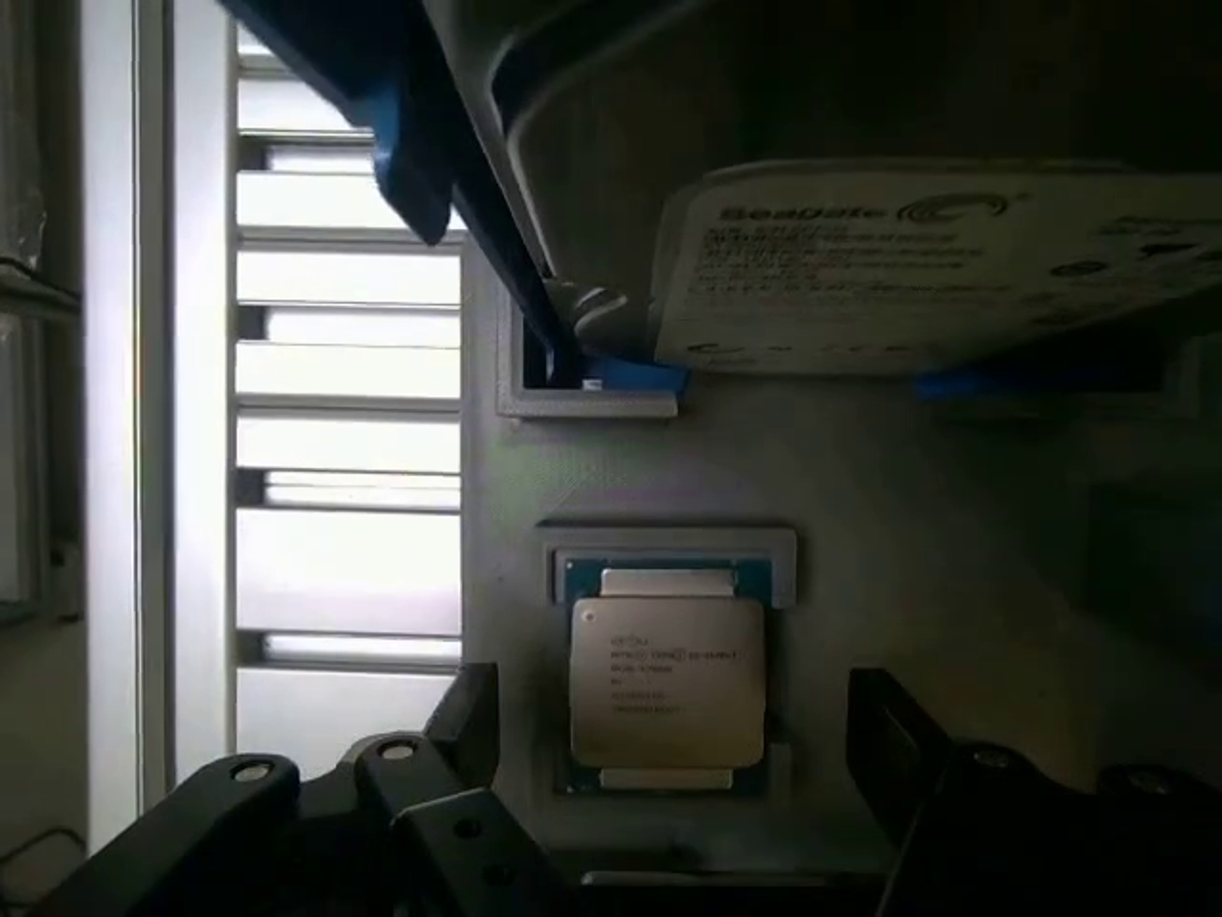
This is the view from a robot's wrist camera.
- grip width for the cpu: 4.3 centimeters
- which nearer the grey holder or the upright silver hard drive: The upright silver hard drive
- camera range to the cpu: 16.2 centimeters
